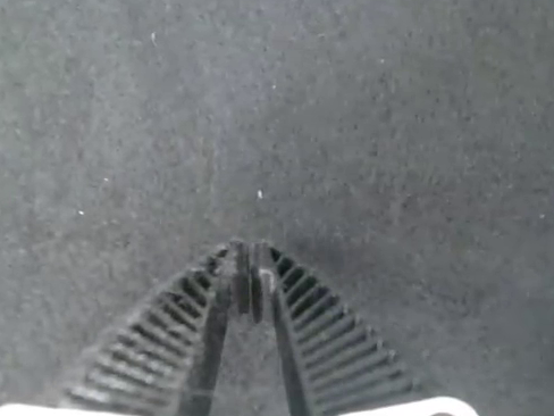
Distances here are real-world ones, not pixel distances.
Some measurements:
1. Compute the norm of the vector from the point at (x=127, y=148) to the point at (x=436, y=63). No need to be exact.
80 millimeters
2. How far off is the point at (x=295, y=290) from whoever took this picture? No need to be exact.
109 millimeters
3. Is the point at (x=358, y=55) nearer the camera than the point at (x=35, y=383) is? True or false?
true
